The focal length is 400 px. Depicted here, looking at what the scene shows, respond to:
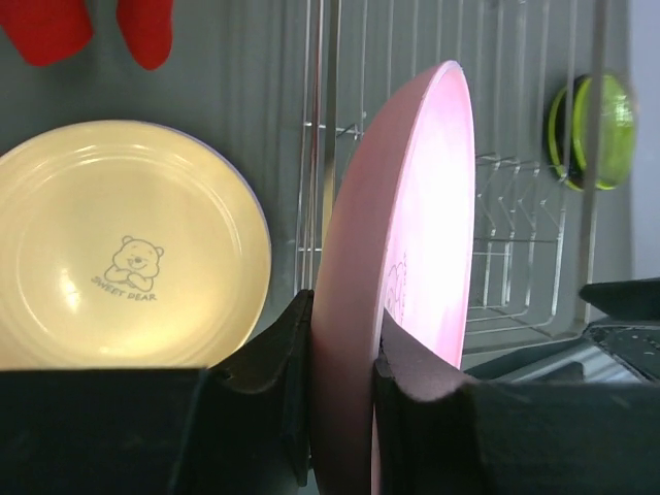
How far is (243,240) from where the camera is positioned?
0.330 m

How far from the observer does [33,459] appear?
0.030 m

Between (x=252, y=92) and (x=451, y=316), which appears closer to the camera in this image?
(x=451, y=316)

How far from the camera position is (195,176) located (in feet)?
1.021

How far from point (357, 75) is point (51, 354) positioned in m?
0.347

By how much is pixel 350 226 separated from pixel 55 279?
10.29 inches

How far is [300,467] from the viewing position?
0.097 meters

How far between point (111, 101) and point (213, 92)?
3.03 inches

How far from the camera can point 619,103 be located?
0.546 meters

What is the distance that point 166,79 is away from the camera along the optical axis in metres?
0.313

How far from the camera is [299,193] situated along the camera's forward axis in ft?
1.220

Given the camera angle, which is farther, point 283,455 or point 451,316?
point 451,316

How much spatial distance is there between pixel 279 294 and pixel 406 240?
0.196 meters

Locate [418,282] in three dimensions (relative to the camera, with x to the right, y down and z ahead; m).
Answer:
(0.043, 0.018, 0.212)

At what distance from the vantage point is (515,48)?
0.504 m

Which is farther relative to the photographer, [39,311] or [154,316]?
[154,316]

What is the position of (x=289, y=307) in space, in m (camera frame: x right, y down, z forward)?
(-0.014, 0.018, 0.124)

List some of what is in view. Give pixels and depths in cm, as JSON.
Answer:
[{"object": "pink plate", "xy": [414, 205], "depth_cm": 19.5}]
